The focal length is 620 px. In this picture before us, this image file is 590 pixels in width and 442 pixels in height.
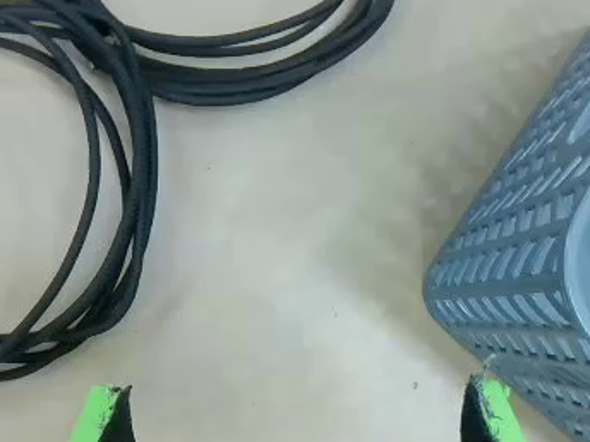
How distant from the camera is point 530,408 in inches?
10.47

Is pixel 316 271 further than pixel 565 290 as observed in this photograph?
Yes

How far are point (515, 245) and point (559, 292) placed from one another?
41mm

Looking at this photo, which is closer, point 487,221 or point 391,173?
point 487,221

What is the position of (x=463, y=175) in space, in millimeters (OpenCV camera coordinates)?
(78, -21, 278)

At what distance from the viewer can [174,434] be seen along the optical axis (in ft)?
0.786

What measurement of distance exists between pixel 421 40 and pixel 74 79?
0.522 feet

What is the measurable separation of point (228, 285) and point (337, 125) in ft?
0.275

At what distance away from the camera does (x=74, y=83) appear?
0.234 meters

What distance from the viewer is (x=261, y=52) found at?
257 millimetres

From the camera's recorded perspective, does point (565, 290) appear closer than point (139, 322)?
Yes

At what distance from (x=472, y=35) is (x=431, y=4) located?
0.025 m

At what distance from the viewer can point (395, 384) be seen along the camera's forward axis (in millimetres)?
259

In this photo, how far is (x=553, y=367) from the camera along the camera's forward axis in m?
0.194

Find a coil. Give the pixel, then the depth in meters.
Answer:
(119, 167), 0.239 meters

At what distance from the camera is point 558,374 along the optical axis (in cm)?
19.7

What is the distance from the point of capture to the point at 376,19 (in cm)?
27.2

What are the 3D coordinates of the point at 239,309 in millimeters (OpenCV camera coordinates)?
(-23, 36, 251)
